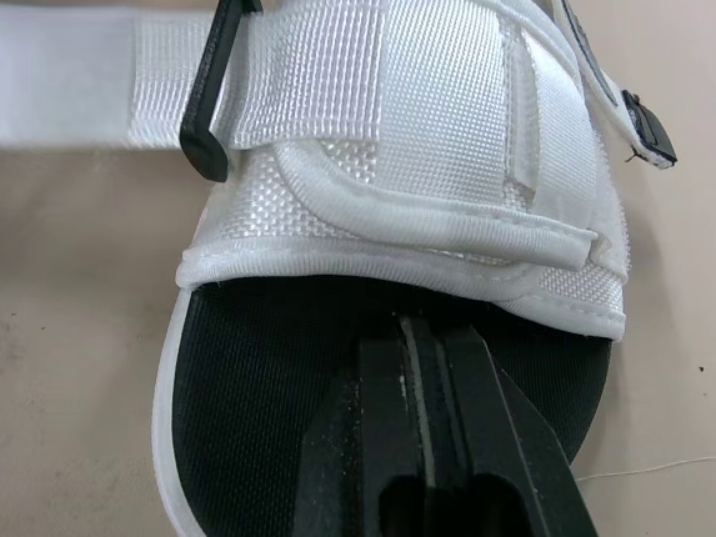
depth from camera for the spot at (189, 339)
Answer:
8.7 cm.
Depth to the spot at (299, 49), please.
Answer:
8.7 cm.
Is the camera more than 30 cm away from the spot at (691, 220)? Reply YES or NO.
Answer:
NO.
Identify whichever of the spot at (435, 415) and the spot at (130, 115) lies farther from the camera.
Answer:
The spot at (130, 115).
